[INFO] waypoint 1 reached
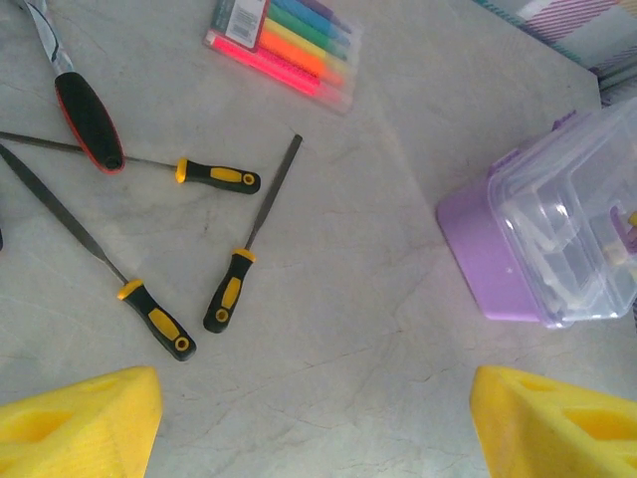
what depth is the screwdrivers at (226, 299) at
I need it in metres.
roughly 0.262 m
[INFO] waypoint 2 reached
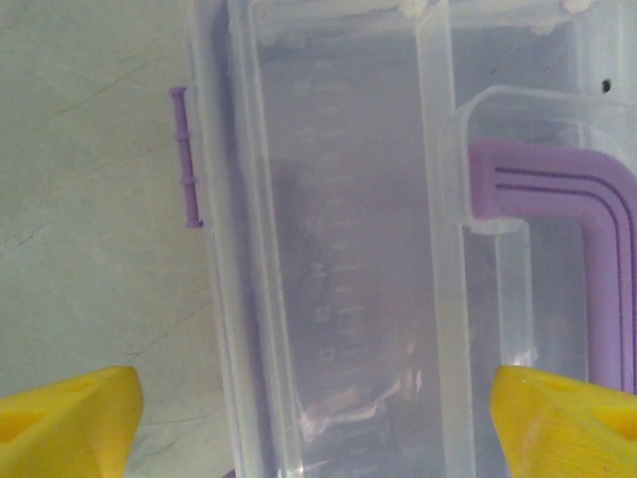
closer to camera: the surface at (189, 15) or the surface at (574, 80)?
the surface at (189, 15)
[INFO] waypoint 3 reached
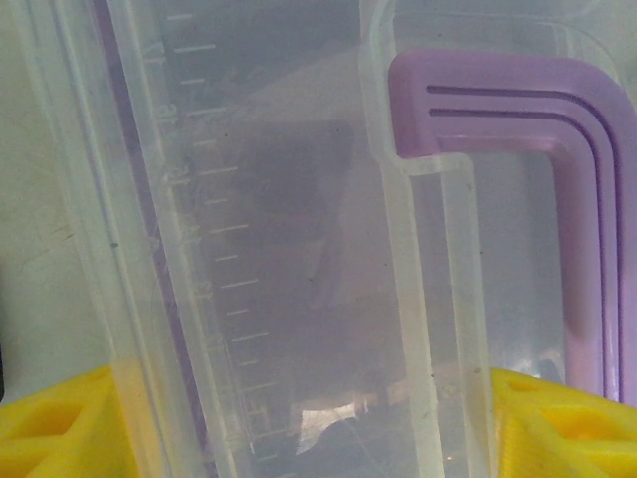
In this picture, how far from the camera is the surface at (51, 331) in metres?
roughly 0.168 m
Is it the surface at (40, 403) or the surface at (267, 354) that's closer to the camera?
the surface at (40, 403)
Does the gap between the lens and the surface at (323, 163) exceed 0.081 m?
yep
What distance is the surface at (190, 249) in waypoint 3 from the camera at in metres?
roughly 0.189 m
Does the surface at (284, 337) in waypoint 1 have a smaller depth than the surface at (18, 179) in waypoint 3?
nope
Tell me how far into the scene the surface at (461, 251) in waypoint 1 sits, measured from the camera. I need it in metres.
roughly 0.394 m
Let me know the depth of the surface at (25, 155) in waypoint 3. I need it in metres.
roughly 0.158 m
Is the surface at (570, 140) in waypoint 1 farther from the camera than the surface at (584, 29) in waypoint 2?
yep
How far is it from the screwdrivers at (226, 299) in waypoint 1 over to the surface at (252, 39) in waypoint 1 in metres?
roughly 0.204 m
